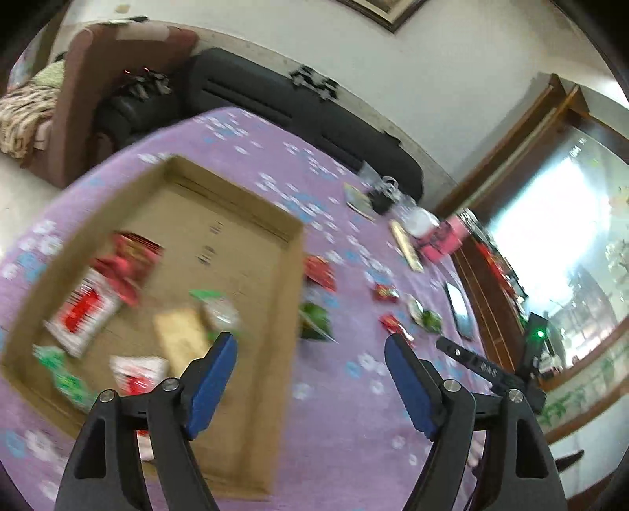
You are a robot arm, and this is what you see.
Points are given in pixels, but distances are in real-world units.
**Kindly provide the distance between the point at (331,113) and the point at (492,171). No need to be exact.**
Approximately 1.23 m.

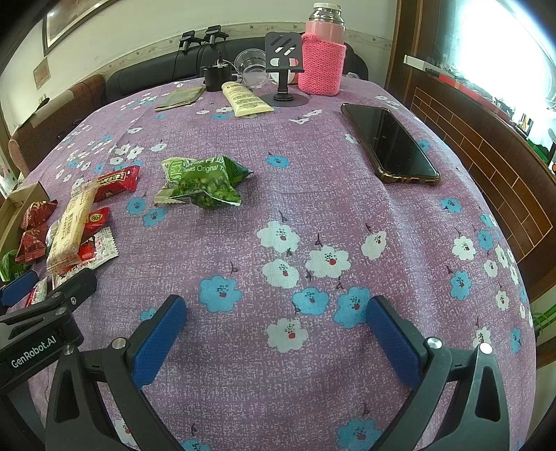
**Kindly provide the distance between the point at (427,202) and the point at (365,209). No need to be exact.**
Approximately 0.07 m.

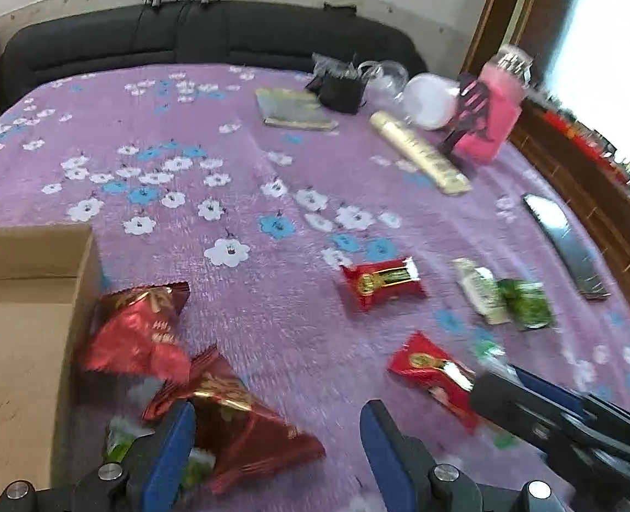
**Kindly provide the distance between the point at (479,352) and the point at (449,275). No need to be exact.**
Approximately 0.06 m.

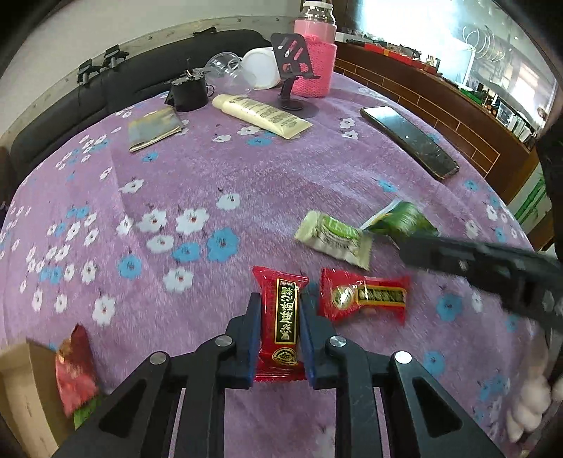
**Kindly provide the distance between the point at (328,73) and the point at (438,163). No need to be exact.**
Approximately 0.22 m.

